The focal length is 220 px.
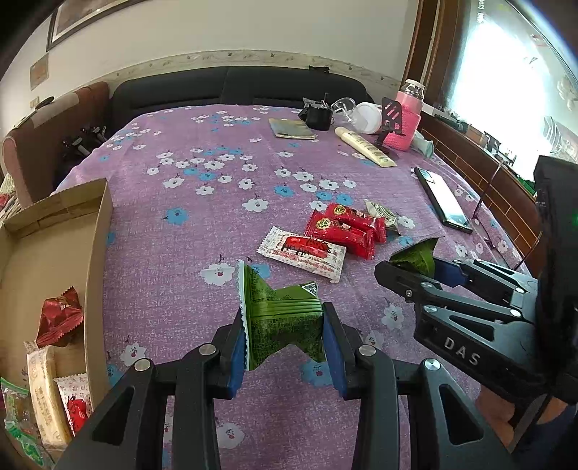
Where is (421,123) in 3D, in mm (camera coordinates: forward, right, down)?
(1036, 853, -794)

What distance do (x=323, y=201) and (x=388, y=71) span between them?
185.7 centimetres

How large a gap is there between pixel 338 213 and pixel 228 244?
113 millimetres

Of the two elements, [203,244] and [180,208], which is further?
[180,208]

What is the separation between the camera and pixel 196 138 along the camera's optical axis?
342 millimetres

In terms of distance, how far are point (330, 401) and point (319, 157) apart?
32.9cm

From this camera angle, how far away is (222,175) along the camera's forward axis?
264 millimetres

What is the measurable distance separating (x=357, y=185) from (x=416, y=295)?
0.703ft

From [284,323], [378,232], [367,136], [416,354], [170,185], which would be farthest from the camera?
[367,136]

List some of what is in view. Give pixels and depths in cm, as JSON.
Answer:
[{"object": "cardboard box", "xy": [98, 253], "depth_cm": 13.6}, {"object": "green snack packet", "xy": [282, 322], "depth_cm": 10.1}, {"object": "purple flowered cloth", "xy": [202, 224], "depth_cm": 20.5}]

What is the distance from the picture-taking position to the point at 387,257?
0.209m

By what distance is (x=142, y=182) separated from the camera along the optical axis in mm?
239

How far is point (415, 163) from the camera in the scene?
1.342 ft

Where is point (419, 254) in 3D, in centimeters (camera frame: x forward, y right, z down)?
(13.3, 9.2, 0.3)

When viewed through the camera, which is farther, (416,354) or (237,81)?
(237,81)

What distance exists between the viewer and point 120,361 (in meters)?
0.108

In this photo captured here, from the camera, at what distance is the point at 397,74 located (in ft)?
4.028

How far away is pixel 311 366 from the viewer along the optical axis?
0.436ft
